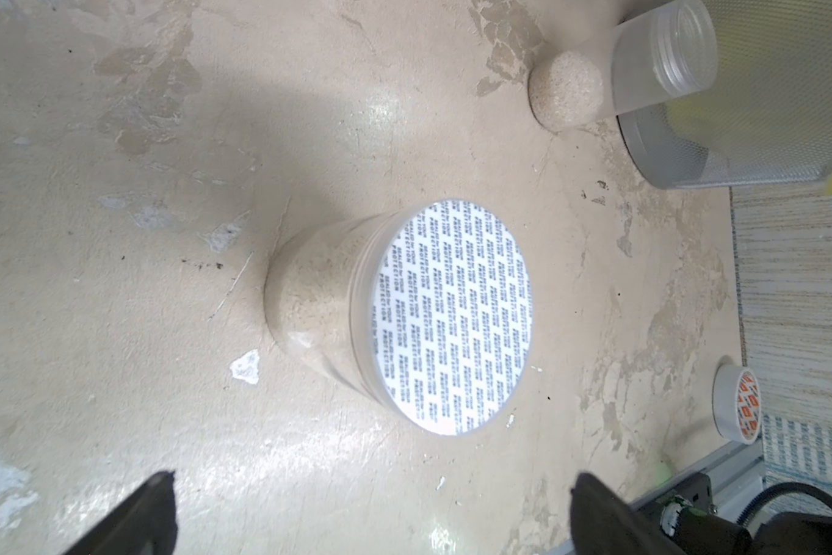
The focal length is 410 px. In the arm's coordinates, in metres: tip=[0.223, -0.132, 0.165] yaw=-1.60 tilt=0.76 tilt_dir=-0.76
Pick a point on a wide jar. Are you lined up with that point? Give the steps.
Wide jar: pixel (314, 317)
Spot straight below the gripper: (231, 346)
Gap right in the picture ≈ 0.018 m
Gap up in the picture ≈ 0.020 m
Picture right, in the arm's axes = (cos(yaw), sin(yaw)) = (cos(-1.60), sin(-1.60)) = (-0.029, -1.000)
Picture up, in the arm's axes = (-sin(yaw), cos(yaw)) = (1.000, -0.029)
Move = gap right × picture right + gap up × picture up = 0.018 × (-0.029, -1.000) + 0.020 × (1.000, -0.029) = (0.019, -0.019) m
Target = tip + move = (0.223, -0.132) + (0.019, -0.019) = (0.242, -0.151) m
Length of the move = √(0.019² + (-0.019)²) = 0.027 m
Lined up (within 0.02 m)? 0.027 ≥ 0.02, so no
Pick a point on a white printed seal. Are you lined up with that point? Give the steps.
White printed seal: pixel (452, 317)
Spot straight below the gripper: (231, 346)
Gap right in the picture ≈ 0.051 m
Gap up in the picture ≈ 0.023 m
Picture right, in the arm's axes = (cos(yaw), sin(yaw)) = (cos(-1.60), sin(-1.60)) = (-0.029, -1.000)
Picture up, in the arm's axes = (-sin(yaw), cos(yaw)) = (1.000, -0.029)
Move = gap right × picture right + gap up × picture up = 0.051 × (-0.029, -1.000) + 0.023 × (1.000, -0.029) = (0.022, -0.052) m
Target = tip + move = (0.223, -0.132) + (0.022, -0.052) = (0.245, -0.184) m
Length of the move = √(0.022² + (-0.052)²) = 0.056 m
Lined up (within 0.02 m)? 0.056 ≥ 0.02, so no
